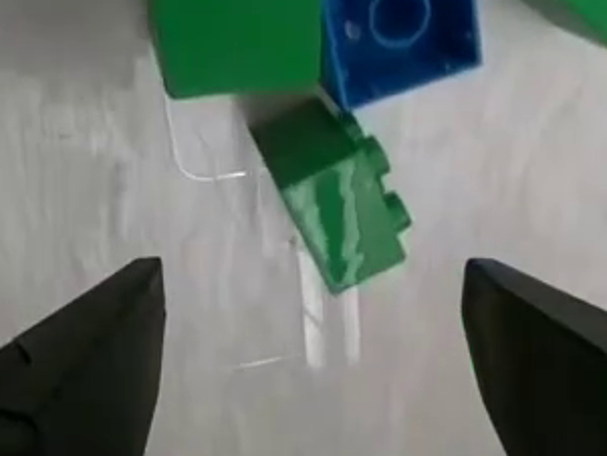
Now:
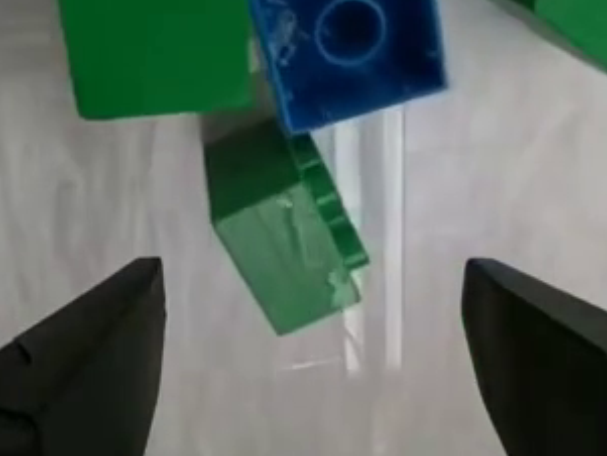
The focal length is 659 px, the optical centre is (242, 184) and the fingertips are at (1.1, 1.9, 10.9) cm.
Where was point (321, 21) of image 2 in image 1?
[374, 7]
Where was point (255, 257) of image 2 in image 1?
[314, 221]
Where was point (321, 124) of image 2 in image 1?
[370, 100]
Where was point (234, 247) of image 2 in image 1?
[297, 212]
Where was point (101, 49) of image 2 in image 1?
[188, 34]
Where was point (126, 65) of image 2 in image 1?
[213, 47]
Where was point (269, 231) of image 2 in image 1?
[328, 196]
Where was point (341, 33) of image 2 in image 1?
[388, 18]
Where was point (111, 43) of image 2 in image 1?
[198, 28]
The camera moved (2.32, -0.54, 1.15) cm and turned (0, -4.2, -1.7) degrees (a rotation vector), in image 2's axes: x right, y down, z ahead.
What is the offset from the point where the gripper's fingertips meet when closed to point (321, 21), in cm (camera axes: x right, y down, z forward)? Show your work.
In image 1: (374, 7)
Lens distortion: small
Corrected for the turn = (374, 7) rotated by (0, 4.2, 1.7) degrees = (430, 9)
Shift in x = 430 − 321 = 109 px
Pixels from centre = 430 − 242 = 188 px
Depth = (focal length × move right − pixels from centre × move ahead) ÷ shift = (659 × 2.32 − 188 × 1.15) ÷ 109 = (1528.88 − 216.2) ÷ 109 = 1312.68 ÷ 109 = 12.0 cm
Right of the camera = (x − centre x) × depth ÷ focal length = (321 − 242) × 12.0 ÷ 659 = 1.4 cm
Down from the camera = (y − centre y) × depth ÷ focal length = (21 − 184) × 12.0 ÷ 659 = -3.0 cm
Offset = (right, down, depth) − fingertips = (1.4, -3.0, 12.0) − (1.1, 1.9, 10.9) = (0.3, -4.9, 1.1) cm
Is that point where the fingertips would close? no
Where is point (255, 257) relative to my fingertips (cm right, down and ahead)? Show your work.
In image 1: (314, 221)
Lens distortion: small
Corrected for the turn = (314, 221) rotated by (0, 4.2, 1.7) degrees = (362, 224)
Shift in x = 362 − 255 = 107 px
Pixels from centre = 362 − 242 = 120 px
Depth = (focal length × move right − pixels from centre × move ahead) ÷ shift = (659 × 2.32 − 120 × 1.15) ÷ 107 = (1528.88 − 138) ÷ 107 = 1390.88 ÷ 107 = 13.0 cm
Right of the camera = (x − centre x) × depth ÷ focal length = (255 − 242) × 13.0 ÷ 659 = 0.3 cm
Down from the camera = (y − centre y) × depth ÷ focal length = (257 − 184) × 13.0 ÷ 659 = 1.4 cm
Offset = (right, down, depth) − fingertips = (0.3, 1.4, 13.0) − (1.1, 1.9, 10.9) = (-0.8, -0.5, 2.1) cm
Is that point where the fingertips would close? no
